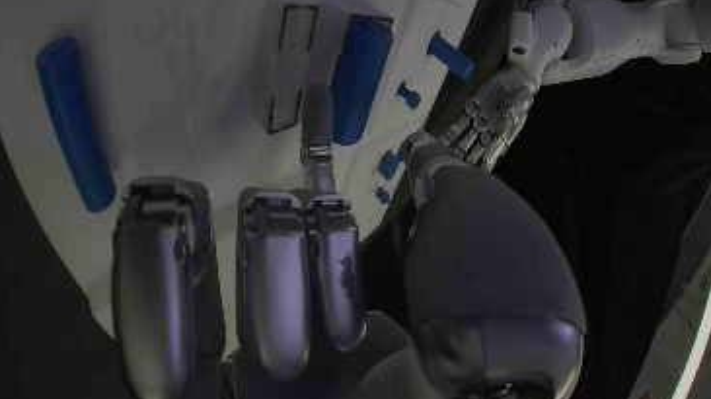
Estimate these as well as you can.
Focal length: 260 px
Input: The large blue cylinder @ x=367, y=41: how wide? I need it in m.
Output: 0.025
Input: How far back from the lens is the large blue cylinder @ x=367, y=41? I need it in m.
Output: 0.128
